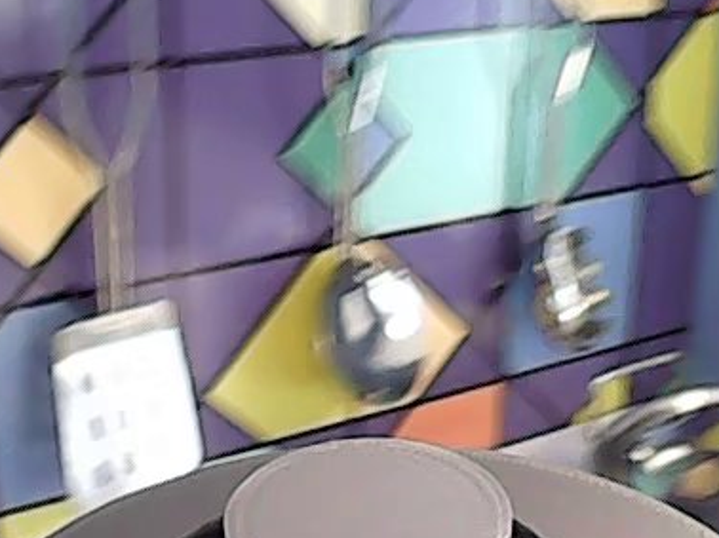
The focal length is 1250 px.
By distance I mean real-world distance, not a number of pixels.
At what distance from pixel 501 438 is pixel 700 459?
9.8cm

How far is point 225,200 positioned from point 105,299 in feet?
0.135

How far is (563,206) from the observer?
0.391 m

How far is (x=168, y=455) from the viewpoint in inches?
12.80

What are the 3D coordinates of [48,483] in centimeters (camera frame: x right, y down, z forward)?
(-8.5, 5.8, 33.5)

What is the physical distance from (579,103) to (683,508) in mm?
134

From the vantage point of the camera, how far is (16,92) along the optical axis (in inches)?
11.72

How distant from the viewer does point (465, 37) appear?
0.354 meters

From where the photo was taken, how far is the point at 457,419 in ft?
1.300

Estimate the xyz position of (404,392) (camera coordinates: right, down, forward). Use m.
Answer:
(0.012, 0.034, 0.345)

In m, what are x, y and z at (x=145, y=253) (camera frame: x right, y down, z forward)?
(-0.056, -0.004, 0.327)

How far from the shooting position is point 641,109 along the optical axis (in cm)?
39.3

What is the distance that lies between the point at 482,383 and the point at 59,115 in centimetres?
16.3

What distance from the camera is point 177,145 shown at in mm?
322

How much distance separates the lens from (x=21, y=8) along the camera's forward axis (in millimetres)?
292

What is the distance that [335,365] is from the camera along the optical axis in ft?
1.141

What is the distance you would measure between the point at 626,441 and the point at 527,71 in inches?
4.44

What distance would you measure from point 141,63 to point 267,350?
9.1cm

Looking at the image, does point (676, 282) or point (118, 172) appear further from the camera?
point (676, 282)

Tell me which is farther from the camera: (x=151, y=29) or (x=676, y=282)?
(x=676, y=282)
